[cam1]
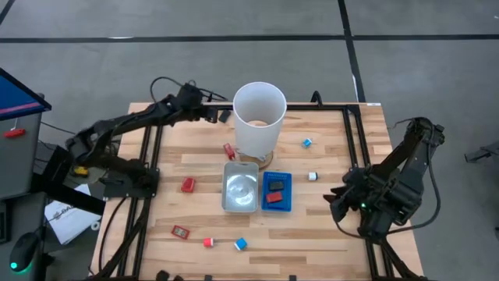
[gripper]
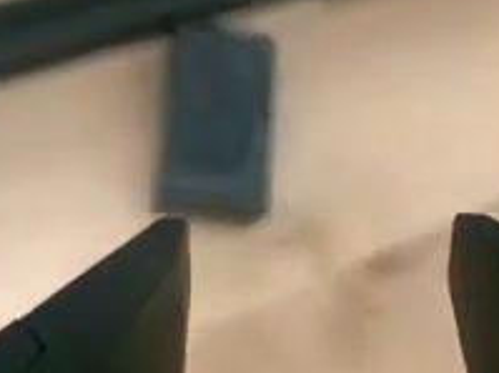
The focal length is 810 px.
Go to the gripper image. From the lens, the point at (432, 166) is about 0.293 metres away.
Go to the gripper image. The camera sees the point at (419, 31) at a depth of 0.309 metres.
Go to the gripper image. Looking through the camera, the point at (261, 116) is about 0.264 metres away.
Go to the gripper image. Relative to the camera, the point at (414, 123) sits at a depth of 0.296 metres.
